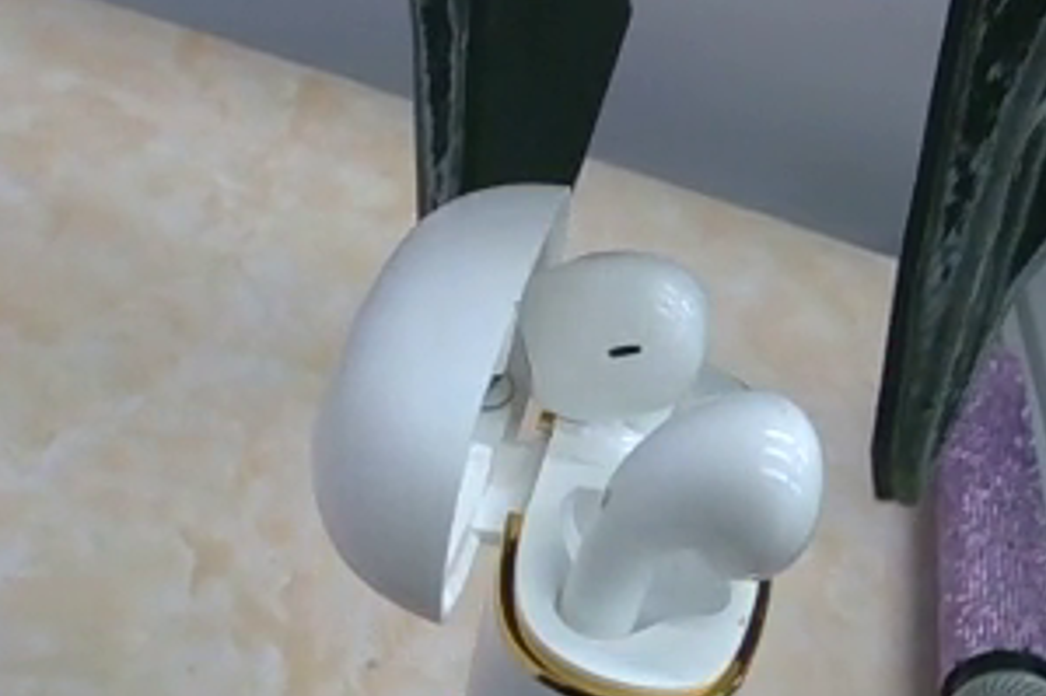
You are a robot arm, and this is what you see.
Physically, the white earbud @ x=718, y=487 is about 2.0 centimeters in length.
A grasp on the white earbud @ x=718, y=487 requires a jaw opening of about 1.2 centimeters.
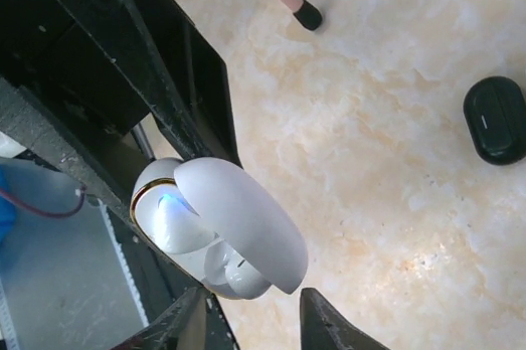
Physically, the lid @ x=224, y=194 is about 4.8 centimeters in length.
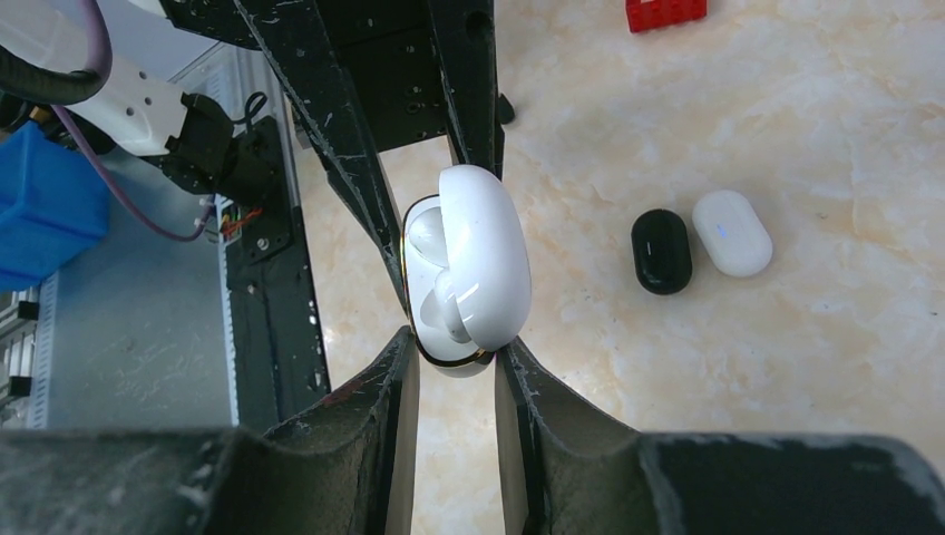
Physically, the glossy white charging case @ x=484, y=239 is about 5.4 centimeters in length.
